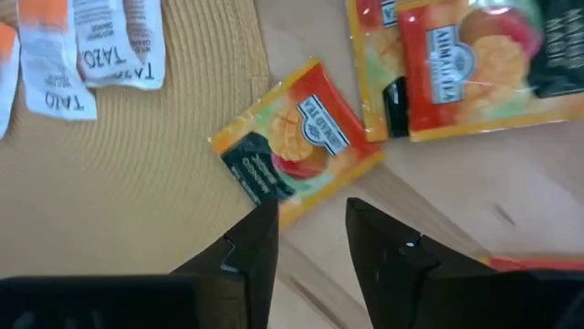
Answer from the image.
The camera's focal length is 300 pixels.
If I'm looking through this camera, how far away is the orange sachet at <297, 142>? [centimetres] Format: JSON Answer: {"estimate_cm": 16.5}
Range to point <505, 281>? [centimetres] Format: JSON Answer: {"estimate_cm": 4.0}
Find the distance between point <130, 97> and the camera. [centimetres] Format: JSON Answer: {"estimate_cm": 19.4}
Who's closer to the camera, point <151, 51> or point <361, 58>? Format: JSON Answer: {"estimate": "point <361, 58>"}
please estimate depth for point <333, 58>
[centimetres] Format: JSON Answer: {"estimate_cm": 15.5}
